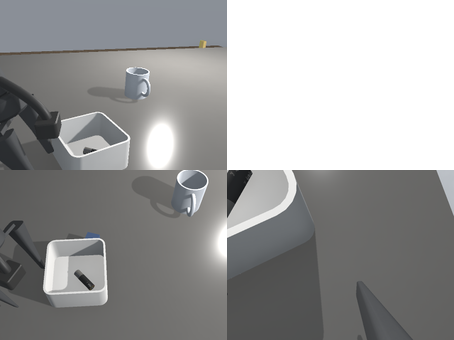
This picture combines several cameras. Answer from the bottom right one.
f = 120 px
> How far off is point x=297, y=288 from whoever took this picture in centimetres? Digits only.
11.1
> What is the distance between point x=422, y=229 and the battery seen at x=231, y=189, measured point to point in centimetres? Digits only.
18.0
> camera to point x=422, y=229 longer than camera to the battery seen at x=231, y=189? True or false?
true
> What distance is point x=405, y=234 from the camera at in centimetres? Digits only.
12.3
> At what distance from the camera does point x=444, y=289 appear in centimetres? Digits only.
12.0
